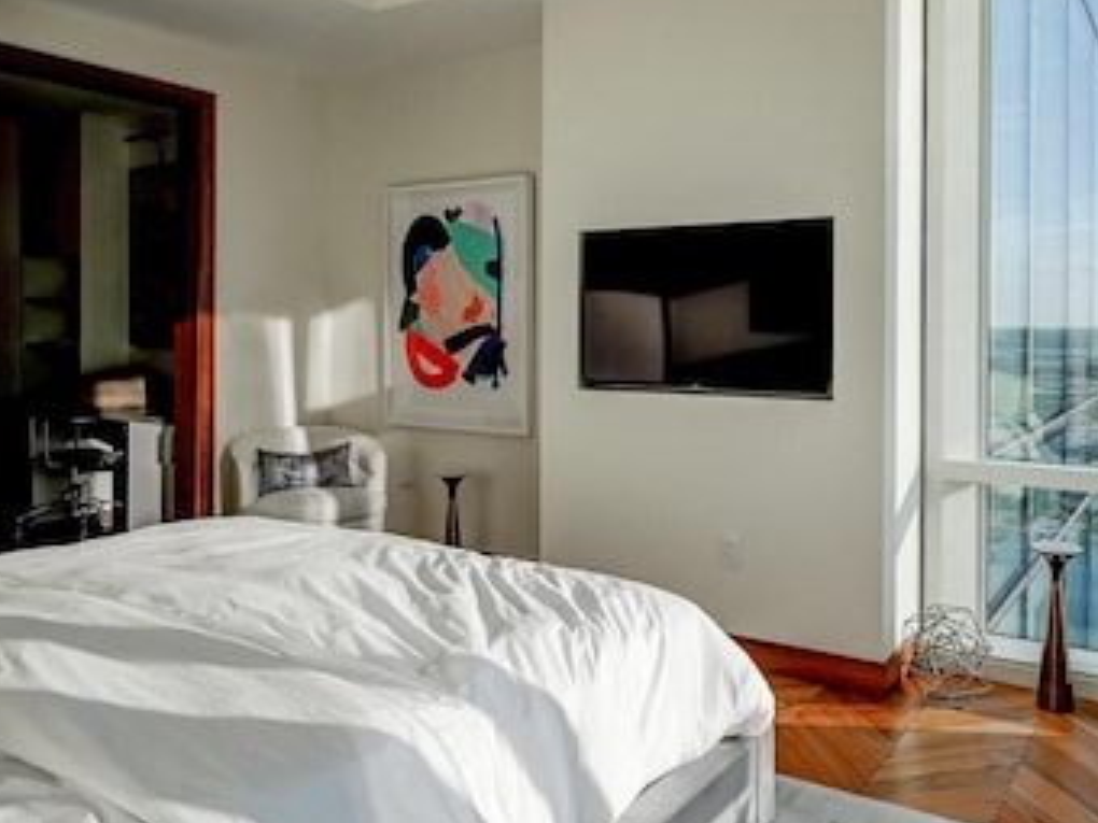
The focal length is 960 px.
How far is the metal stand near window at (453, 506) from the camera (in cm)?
448.6
